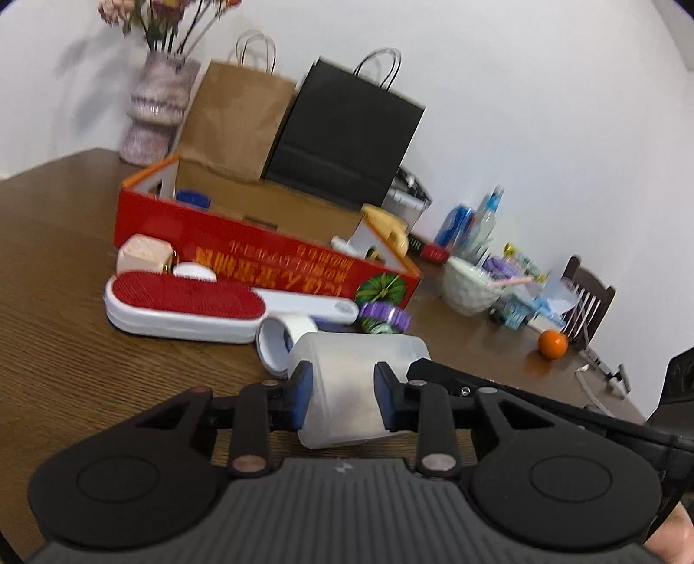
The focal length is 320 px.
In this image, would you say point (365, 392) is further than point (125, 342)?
No

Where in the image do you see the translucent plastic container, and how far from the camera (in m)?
[348, 391], 0.154 m

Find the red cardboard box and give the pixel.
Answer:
(260, 256)

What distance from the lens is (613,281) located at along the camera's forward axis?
115.8 centimetres

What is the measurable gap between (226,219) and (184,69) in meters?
0.461

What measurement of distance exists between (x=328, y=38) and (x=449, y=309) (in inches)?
25.27

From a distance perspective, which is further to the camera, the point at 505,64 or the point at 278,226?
the point at 505,64

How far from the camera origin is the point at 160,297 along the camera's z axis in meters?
0.203

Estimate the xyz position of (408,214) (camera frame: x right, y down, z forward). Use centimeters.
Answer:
(14.5, -17.1, 72.1)

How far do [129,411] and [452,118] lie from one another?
34.03 inches

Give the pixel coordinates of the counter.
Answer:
(55, 338)

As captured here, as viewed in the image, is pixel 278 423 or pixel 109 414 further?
pixel 109 414

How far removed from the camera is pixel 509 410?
0.084 metres

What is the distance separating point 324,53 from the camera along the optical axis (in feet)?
1.931

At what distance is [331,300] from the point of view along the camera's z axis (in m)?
0.322

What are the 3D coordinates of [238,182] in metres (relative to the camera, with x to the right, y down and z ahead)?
(-0.165, -0.165, 0.464)

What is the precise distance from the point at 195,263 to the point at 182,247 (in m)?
0.020

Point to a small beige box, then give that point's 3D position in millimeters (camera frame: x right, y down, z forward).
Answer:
[141, 256], at (-167, -27, 226)

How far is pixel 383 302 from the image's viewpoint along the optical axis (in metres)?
0.359

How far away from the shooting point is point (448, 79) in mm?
663

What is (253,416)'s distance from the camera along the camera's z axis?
8.0cm

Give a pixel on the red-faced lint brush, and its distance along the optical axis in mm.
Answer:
[187,305], 211 mm
